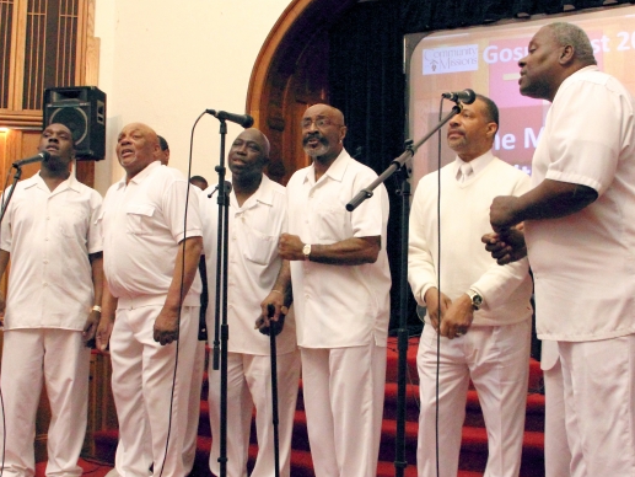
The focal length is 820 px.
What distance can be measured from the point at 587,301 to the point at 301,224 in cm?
158

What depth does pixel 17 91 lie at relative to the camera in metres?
6.17

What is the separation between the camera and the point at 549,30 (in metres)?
2.35

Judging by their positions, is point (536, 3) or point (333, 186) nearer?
point (333, 186)

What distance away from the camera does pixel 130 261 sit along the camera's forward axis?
12.4ft

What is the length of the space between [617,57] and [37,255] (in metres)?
4.11

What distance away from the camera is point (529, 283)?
9.88ft

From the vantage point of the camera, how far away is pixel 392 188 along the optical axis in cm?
660

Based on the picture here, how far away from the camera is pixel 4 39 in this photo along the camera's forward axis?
20.4ft

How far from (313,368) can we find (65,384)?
1.45 meters

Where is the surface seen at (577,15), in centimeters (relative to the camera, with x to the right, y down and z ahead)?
(187, -160, 589)

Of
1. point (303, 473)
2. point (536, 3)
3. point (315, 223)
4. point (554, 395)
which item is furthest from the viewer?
point (536, 3)

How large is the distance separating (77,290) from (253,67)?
2604 mm

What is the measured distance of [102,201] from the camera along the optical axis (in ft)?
14.5

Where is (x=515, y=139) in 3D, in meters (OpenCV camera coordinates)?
(1.46, -0.73, 6.07)

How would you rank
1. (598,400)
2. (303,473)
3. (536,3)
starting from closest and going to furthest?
(598,400) → (303,473) → (536,3)

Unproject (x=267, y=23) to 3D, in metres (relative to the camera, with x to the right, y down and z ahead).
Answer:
(-0.38, -1.60, 6.18)

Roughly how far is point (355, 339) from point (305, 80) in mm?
3929

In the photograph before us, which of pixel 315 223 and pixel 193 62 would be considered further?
pixel 193 62

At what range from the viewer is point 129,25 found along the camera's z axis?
6.52 metres

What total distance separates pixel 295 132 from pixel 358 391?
3.72 meters

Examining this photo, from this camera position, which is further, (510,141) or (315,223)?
(510,141)

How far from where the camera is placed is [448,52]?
642 cm
